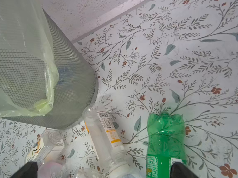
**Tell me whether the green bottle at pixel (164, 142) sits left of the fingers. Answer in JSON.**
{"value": false}

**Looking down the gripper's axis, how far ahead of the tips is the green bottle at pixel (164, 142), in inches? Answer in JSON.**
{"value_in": 3.9}

